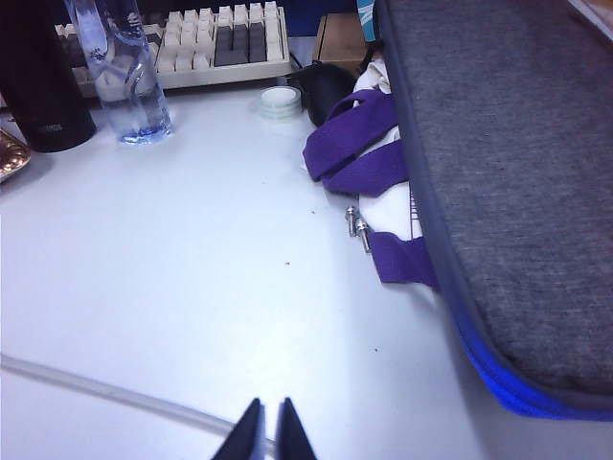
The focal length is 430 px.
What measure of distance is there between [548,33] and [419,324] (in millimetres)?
252

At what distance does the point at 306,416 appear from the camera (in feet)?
0.705

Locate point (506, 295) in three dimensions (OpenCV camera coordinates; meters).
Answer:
(0.082, 0.028, 0.184)

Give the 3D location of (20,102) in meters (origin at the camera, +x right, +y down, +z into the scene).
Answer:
(-0.262, -0.114, 0.392)

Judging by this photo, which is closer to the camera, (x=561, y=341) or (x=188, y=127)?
(x=561, y=341)

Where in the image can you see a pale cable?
(115,391)

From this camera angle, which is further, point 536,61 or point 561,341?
point 536,61

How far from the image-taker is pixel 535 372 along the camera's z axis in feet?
0.531

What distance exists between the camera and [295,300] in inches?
10.60

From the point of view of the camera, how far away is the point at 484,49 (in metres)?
0.329

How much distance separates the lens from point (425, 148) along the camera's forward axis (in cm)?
26.6

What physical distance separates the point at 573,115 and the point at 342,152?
0.151 meters

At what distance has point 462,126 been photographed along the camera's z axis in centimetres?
27.4

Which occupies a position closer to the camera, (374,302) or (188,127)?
(374,302)

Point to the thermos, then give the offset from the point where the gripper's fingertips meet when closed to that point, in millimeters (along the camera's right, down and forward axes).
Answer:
[44, 85], offset (-229, -164, 294)

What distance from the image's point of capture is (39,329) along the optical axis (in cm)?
26.4

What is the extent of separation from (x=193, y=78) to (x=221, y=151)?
0.120 m

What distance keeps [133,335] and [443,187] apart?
0.198 metres

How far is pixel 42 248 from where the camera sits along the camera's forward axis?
0.319 meters
